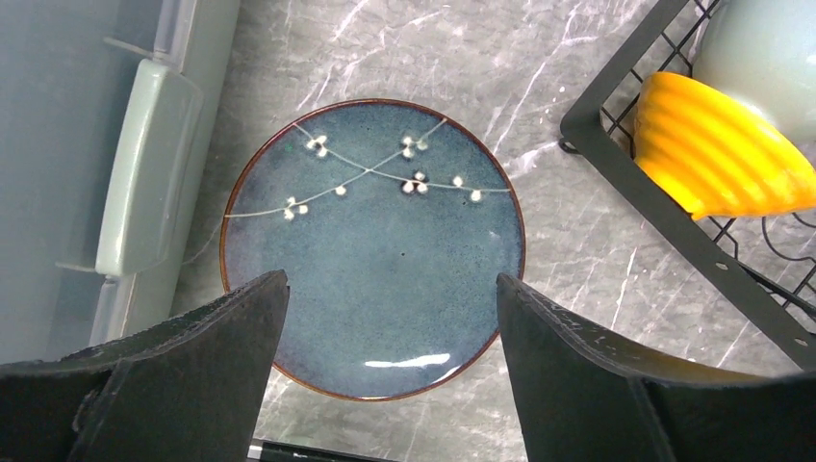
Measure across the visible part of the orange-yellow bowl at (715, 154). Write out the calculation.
Actual size ≈ 10.9 cm
Opposite edges: (641, 89), (778, 213)
Size in the image = √((778 − 641)² + (213 − 89)²) = 185 px
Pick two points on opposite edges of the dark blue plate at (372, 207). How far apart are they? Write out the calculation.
Actual size ≈ 21.1 cm
Opposite edges: (293, 122), (458, 373)
Size in the image = √((458 − 293)² + (373 − 122)²) = 300 px
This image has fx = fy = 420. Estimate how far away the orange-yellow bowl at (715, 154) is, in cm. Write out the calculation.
Distance = focal length × actual size / size in the image = 420 × 10.9 / 185 = 24.7 cm
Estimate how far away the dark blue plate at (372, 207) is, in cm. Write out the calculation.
Distance = focal length × actual size / size in the image = 420 × 21.1 / 300 = 29.5 cm
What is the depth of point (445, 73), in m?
0.310
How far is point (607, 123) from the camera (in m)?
0.326
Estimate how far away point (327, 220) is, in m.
0.300
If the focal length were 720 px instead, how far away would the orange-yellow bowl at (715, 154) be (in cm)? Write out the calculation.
Distance = focal length × actual size / size in the image = 720 × 10.9 / 185 = 42.4 cm
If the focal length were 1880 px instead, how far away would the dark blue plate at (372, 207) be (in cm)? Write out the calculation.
Distance = focal length × actual size / size in the image = 1880 × 21.1 / 300 = 132.2 cm
